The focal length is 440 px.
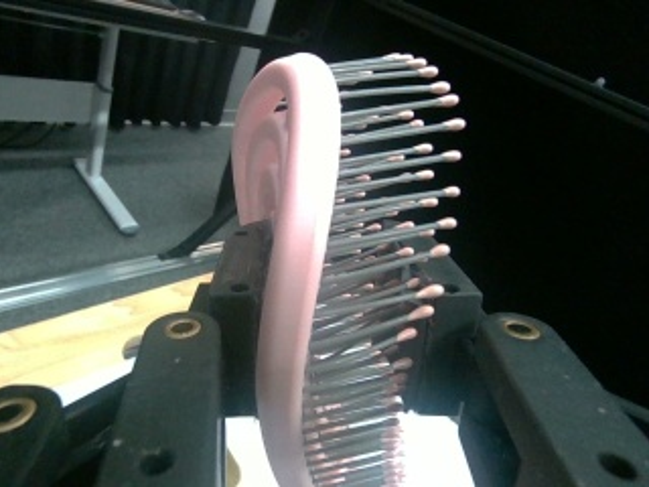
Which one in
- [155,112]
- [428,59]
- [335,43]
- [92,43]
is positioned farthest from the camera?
[155,112]

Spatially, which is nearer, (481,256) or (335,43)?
(481,256)

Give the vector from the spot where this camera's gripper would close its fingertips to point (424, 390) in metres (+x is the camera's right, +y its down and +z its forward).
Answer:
(0.020, 0.020, -0.030)

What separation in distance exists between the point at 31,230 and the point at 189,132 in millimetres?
1209

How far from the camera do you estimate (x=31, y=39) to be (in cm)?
152.8

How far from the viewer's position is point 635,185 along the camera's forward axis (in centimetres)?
93.3

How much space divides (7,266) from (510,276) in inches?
54.25

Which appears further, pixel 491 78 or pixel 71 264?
pixel 71 264

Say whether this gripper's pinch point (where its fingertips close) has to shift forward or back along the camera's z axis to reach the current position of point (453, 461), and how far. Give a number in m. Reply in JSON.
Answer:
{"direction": "forward", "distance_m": 0.372}

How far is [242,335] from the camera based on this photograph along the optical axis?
78 millimetres

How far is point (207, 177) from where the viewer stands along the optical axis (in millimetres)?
2079

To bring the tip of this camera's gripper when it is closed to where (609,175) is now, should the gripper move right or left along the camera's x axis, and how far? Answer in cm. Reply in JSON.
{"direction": "right", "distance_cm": 58.4}

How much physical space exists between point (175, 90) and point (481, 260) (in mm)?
1798

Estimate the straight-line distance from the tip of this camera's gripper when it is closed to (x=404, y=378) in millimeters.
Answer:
39

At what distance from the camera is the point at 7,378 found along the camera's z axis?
1.236ft

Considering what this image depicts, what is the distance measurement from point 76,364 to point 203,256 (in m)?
1.192

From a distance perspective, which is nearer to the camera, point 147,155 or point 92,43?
point 92,43

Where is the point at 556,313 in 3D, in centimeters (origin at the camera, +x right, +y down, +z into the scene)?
(53.1, 16.1, 106.2)

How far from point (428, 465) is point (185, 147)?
2082mm

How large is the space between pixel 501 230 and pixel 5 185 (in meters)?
1.624

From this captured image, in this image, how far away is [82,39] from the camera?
5.403ft

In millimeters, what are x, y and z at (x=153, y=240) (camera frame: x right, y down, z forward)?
(-625, -12, 1552)

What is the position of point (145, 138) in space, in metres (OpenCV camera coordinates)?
(-0.905, -0.527, 2.141)

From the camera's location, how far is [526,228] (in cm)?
106.4

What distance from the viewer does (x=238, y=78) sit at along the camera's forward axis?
8.112 ft

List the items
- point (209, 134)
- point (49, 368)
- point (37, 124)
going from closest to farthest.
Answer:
point (49, 368), point (37, 124), point (209, 134)

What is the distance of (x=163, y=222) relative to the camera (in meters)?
1.661
